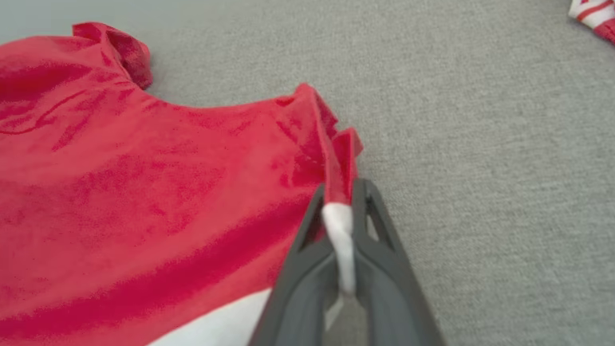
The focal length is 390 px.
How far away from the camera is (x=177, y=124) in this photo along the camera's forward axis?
18.7 centimetres

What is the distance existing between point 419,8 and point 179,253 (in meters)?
0.206

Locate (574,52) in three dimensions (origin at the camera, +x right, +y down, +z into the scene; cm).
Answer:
(13.3, -6.0, 18.4)

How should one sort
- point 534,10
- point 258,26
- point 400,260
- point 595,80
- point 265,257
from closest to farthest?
point 400,260 < point 265,257 < point 595,80 < point 534,10 < point 258,26

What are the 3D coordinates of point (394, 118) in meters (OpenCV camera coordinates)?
(0.042, -0.026, 0.187)

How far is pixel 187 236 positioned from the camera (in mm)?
152

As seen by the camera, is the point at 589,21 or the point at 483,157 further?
the point at 589,21

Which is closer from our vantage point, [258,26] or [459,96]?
[459,96]

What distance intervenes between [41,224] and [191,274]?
69 millimetres

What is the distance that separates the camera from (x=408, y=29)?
0.233 metres

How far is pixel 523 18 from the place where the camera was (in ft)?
0.695

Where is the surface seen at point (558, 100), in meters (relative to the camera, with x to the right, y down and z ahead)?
(0.112, -0.032, 0.167)

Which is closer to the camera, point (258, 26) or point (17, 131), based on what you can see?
point (17, 131)

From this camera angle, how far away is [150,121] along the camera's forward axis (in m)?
0.187

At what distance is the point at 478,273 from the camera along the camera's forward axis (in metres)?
0.132

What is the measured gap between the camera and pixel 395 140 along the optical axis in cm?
17.7

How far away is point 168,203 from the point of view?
0.166m

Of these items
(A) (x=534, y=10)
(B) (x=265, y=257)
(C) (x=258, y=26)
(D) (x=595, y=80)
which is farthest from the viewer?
(C) (x=258, y=26)

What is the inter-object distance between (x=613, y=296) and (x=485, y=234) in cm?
4.2

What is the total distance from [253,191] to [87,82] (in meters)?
0.111

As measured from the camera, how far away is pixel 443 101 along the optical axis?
0.609 feet

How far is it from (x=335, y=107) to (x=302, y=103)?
0.026 metres

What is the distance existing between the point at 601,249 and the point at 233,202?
131 millimetres
